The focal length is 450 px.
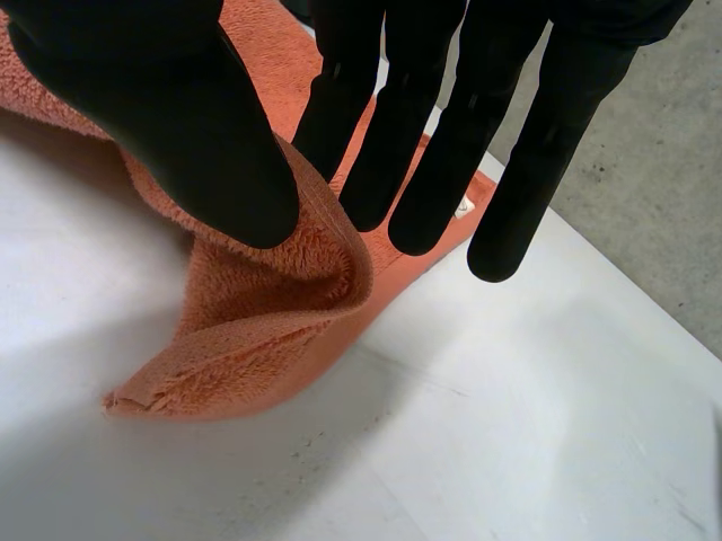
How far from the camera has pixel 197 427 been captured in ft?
0.439

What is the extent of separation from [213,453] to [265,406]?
2.3 centimetres

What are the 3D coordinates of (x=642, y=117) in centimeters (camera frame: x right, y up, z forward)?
(34.7, 18.2, 53.6)

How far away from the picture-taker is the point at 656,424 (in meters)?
0.300

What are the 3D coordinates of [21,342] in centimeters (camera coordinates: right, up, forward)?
(-9.5, -2.1, 12.5)

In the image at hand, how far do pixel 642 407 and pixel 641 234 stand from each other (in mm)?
332

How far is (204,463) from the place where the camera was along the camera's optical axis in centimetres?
12.8

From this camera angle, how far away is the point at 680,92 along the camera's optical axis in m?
0.511

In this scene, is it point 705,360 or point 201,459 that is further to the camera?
point 705,360

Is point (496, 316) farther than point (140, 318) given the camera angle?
Yes

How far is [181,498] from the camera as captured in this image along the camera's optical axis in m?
0.119

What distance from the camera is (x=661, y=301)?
22.17 inches

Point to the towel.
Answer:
[260, 326]

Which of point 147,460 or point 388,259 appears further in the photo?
point 388,259

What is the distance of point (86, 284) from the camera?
0.147 meters

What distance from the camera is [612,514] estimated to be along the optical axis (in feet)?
0.680

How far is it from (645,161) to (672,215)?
0.242 ft

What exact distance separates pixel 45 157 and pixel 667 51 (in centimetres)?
62.4
